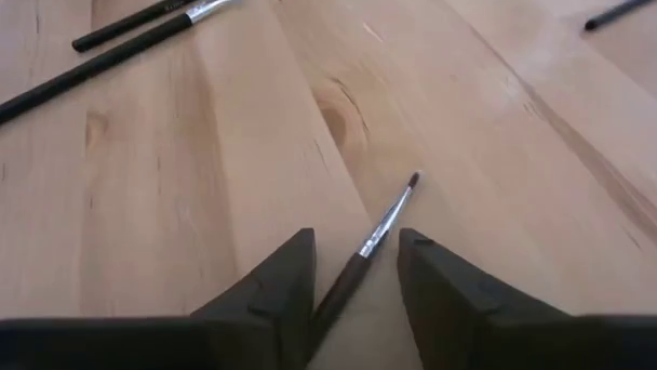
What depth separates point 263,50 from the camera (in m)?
0.152

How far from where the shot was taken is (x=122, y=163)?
0.120 meters

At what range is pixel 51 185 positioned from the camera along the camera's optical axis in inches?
4.55

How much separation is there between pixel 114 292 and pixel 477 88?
0.144 m

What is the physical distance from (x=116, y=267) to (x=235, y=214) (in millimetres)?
36

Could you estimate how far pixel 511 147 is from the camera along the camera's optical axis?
0.124 meters

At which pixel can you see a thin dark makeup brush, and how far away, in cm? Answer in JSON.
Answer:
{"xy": [369, 248], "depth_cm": 10.3}

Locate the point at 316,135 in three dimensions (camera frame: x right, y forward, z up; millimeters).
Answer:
(-5, 127, 18)

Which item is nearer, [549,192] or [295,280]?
[295,280]

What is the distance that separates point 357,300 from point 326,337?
13 millimetres

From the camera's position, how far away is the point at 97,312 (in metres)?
0.093

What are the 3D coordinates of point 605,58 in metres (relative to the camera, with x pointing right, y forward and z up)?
(0.119, 0.150, 0.054)

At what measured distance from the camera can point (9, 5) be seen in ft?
0.554

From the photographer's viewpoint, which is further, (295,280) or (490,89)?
(490,89)

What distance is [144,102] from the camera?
0.445 ft

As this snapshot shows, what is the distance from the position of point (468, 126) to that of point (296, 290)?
9.4 cm

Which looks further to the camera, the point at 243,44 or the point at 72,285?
the point at 243,44

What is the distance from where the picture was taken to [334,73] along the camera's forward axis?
0.144 m
